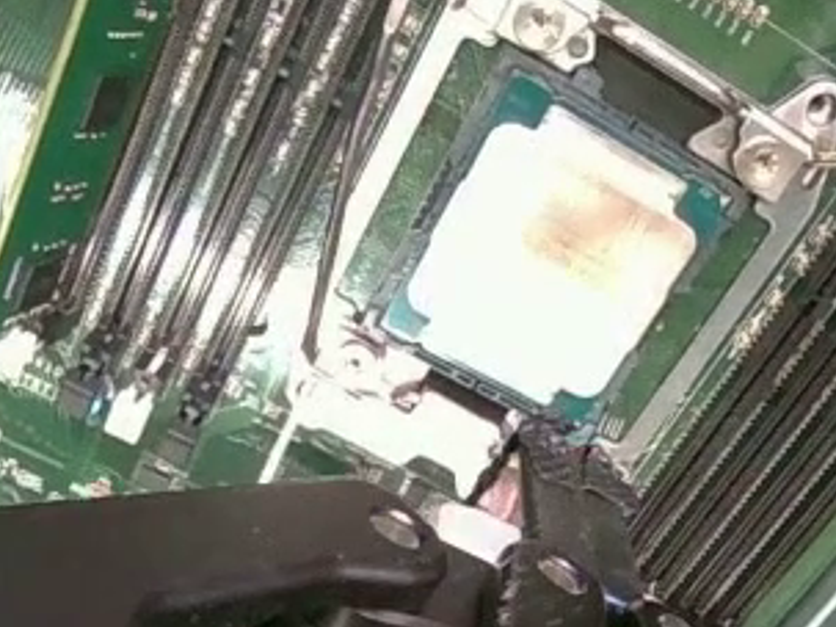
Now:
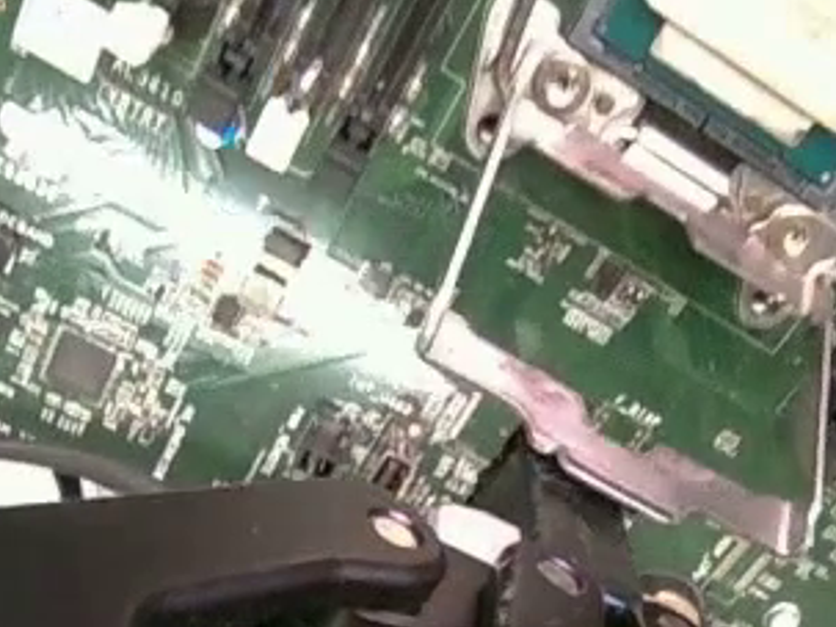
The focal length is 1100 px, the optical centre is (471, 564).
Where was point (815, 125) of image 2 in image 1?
[561, 390]
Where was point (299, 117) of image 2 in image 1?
[144, 403]
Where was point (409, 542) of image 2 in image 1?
on the gripper
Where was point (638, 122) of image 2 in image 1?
[421, 389]
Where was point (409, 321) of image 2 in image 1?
hidden
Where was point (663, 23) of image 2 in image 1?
[427, 321]
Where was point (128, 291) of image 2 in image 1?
hidden
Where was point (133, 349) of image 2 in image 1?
hidden
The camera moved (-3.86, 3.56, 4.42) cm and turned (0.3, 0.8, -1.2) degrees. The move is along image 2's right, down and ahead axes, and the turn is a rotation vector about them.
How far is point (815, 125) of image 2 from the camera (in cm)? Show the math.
Match in image 1: (561, 390)
Lens distortion: small
Corrected for the turn = (561, 390) rotated by (-0.3, -0.8, 1.2) degrees = (549, 398)
Shift in y = 398 - 125 = 273 px
Pixels from centre = 398 - 564 = -166 px
Depth = (focal length × move down - pixels from centre × move ahead) / shift = (1100 × 3.56 - (-166) × 4.42) / 273 = (3916 - (-733.72)) / 273 = 4649.72 / 273 = 17.0 cm
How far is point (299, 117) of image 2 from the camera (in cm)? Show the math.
Match in image 1: (144, 403)
Lens distortion: small
Corrected for the turn = (144, 403) rotated by (-0.3, -0.8, 1.2) degrees = (131, 401)
Shift in y = 401 - 117 = 284 px
Pixels from centre = 401 - 564 = -163 px
Depth = (focal length × move down - pixels from centre × move ahead) / shift = (1100 × 3.56 - (-163) × 4.42) / 284 = (3916 - (-720.46)) / 284 = 4636.46 / 284 = 16.3 cm
